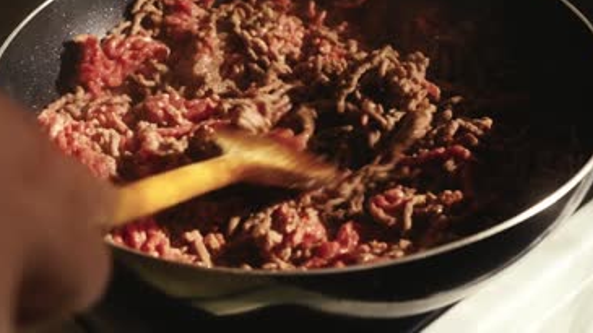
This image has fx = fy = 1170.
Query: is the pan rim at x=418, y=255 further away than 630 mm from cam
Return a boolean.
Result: False
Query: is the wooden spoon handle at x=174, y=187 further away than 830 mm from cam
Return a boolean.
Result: False
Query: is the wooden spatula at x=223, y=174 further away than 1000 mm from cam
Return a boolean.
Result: False
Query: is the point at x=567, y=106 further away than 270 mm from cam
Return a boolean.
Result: True
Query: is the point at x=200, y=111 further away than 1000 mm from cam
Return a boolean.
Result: False
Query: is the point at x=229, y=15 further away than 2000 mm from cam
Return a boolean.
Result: False
